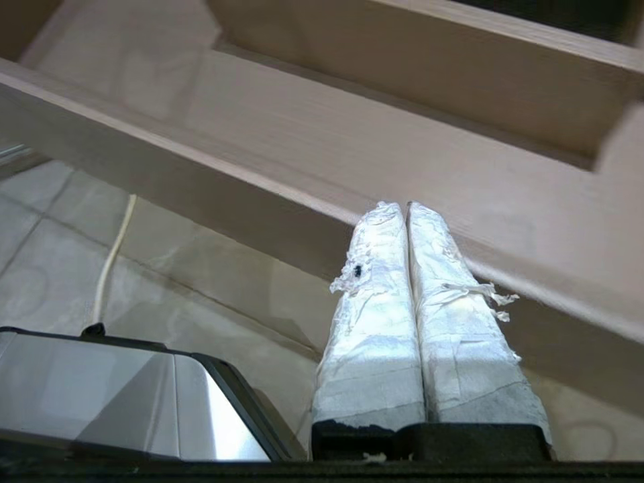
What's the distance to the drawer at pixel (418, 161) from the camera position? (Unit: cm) 41.5 cm
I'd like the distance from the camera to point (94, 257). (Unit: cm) 76.3 cm
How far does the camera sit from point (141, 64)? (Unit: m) 0.529 m
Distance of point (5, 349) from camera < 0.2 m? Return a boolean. false
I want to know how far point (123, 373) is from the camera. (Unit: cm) 43.1 cm
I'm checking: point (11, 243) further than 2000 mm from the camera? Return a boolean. false
